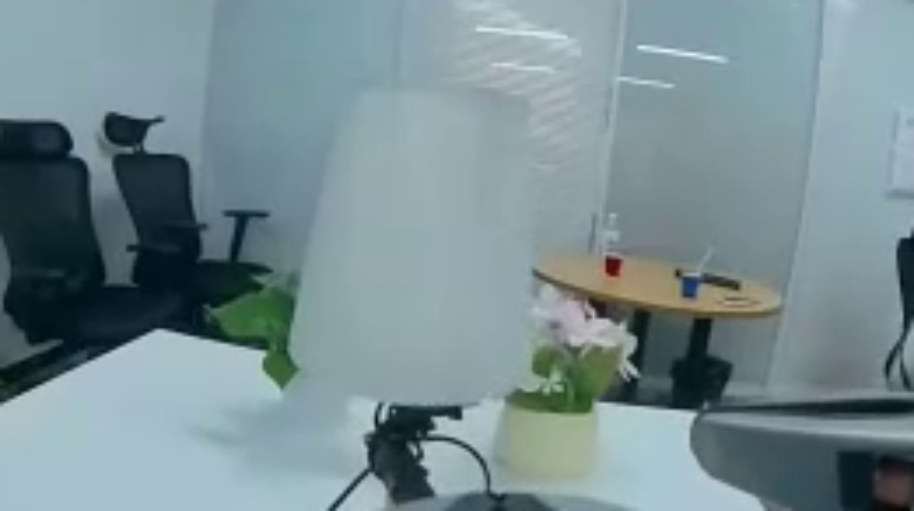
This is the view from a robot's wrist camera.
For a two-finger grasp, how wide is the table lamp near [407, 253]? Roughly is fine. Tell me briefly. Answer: For the table lamp near [407, 253], the width is 13 centimetres.
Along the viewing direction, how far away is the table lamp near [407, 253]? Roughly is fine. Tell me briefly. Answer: From where the picture was taken, the table lamp near [407, 253] is about 27 centimetres away.
